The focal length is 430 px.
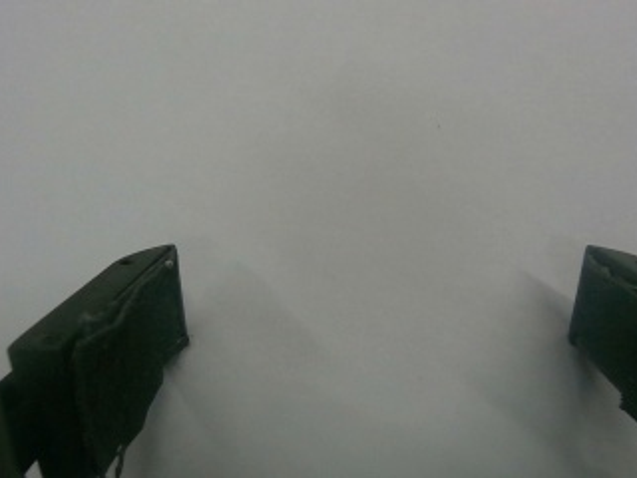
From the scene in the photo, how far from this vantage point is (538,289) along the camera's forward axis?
104 millimetres

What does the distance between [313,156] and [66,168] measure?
7.0 centimetres

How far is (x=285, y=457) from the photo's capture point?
9.2 centimetres

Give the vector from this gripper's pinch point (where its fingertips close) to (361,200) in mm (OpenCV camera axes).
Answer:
(-3, -17, 6)

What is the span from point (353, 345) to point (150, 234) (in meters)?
0.060

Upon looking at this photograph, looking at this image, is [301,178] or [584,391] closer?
[584,391]

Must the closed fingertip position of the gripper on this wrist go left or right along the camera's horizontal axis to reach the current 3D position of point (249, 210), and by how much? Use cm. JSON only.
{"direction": "left", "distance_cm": 3.3}

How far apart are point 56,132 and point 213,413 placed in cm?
9.6

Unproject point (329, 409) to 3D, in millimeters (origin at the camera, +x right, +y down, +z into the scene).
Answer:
(3, 37, 95)

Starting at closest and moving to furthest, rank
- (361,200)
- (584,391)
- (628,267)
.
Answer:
(628,267), (584,391), (361,200)

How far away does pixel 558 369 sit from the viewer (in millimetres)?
96

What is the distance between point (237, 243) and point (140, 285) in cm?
4.2

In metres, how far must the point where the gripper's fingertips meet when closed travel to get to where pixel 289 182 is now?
0.033

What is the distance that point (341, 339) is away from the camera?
101 millimetres

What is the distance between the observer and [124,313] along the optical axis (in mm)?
68

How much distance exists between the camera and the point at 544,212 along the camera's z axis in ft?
0.373

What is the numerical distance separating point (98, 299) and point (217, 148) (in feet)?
0.228

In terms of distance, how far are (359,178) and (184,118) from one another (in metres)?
0.057

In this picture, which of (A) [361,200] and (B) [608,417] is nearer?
(B) [608,417]

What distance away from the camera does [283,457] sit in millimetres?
92

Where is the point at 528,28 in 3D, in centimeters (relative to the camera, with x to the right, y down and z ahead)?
(7.3, -7.3, 14.7)

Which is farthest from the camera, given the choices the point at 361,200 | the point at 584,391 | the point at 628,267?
the point at 361,200

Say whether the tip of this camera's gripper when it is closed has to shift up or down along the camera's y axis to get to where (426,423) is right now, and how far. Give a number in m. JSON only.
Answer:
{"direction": "down", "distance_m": 0.034}

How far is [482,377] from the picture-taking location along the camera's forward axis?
96 mm

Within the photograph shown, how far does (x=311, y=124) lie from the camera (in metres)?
0.130

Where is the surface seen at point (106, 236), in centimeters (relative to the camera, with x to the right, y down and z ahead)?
(-5.5, -0.1, 11.6)
